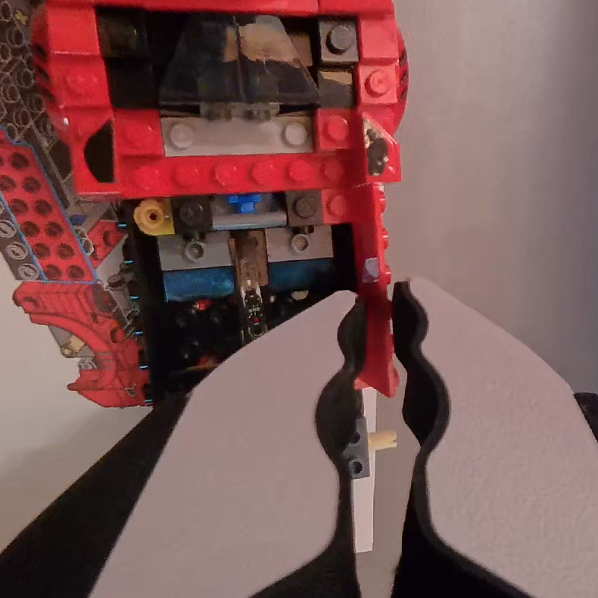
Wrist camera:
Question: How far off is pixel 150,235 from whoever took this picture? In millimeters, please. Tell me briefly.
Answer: I'd say 147 mm.

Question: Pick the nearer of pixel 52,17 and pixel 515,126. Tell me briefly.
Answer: Pixel 52,17 is closer.

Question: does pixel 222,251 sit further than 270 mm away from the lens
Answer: no

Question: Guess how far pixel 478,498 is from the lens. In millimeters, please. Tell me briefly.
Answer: It's roughly 73 mm from the lens.

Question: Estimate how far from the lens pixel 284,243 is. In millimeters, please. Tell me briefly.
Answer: That's 150 mm.

